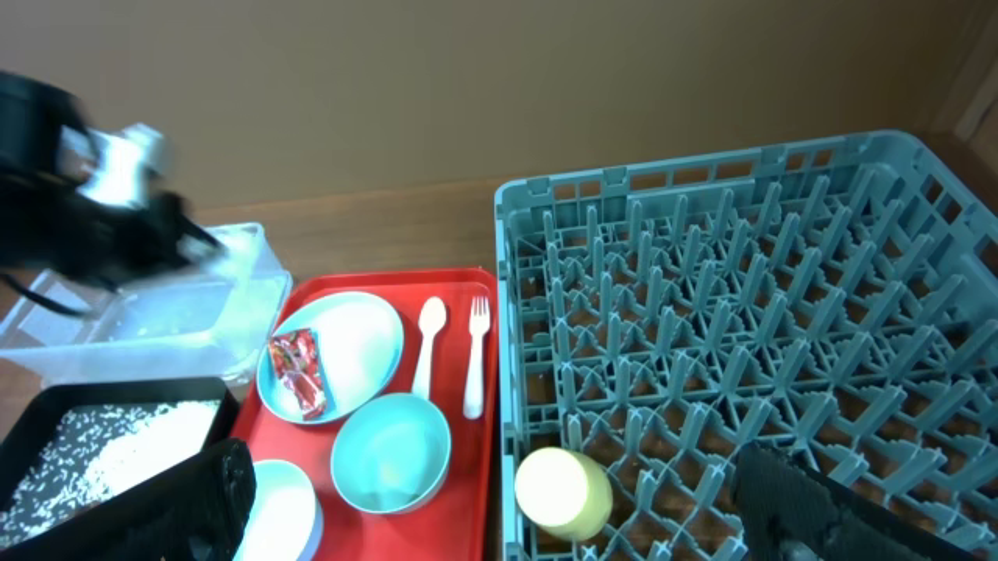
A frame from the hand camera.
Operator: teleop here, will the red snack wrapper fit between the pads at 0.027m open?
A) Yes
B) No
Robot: B)
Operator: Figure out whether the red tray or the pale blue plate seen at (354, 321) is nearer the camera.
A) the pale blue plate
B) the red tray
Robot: B)
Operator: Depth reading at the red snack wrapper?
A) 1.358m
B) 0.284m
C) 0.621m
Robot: C)
